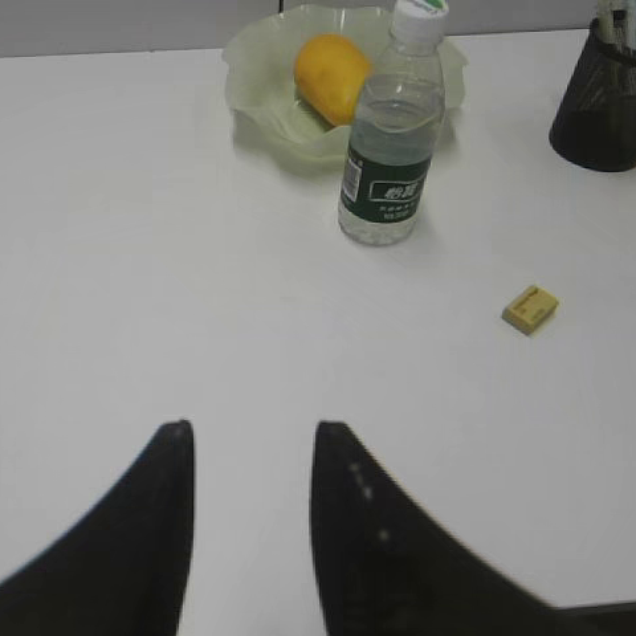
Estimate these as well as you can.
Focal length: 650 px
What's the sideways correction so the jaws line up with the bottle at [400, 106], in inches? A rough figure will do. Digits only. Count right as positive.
+4

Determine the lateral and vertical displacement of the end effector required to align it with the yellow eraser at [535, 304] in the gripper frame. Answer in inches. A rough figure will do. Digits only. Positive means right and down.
(+8, +3)

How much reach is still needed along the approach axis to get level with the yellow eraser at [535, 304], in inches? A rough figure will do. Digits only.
12

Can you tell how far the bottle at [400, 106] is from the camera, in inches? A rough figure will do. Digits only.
16

